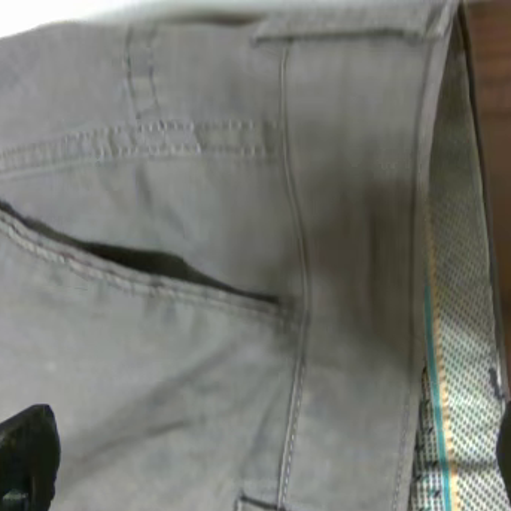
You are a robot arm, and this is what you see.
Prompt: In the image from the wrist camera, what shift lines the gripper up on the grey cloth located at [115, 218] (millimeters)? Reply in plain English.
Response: 68 millimeters left and 4 millimeters up should do it.

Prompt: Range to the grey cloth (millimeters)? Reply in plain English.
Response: Around 205 millimeters.

